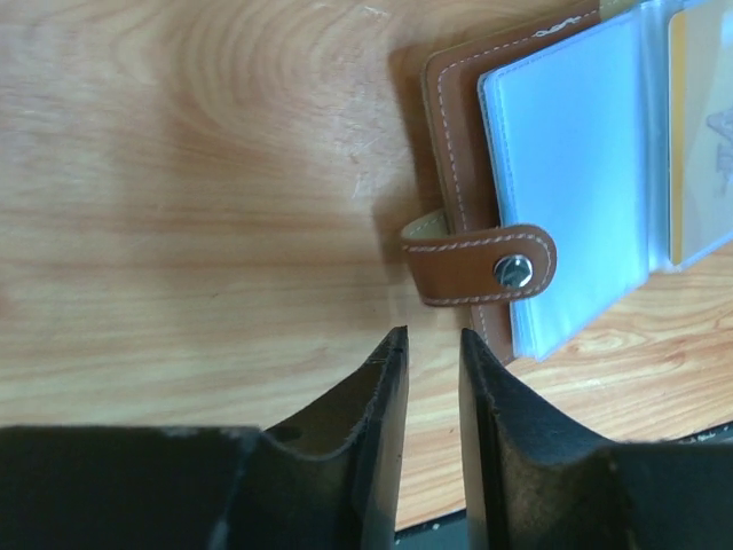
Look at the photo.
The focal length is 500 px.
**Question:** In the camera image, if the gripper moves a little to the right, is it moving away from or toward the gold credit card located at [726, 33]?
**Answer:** toward

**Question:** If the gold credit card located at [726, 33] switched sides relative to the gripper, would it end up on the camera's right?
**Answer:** no

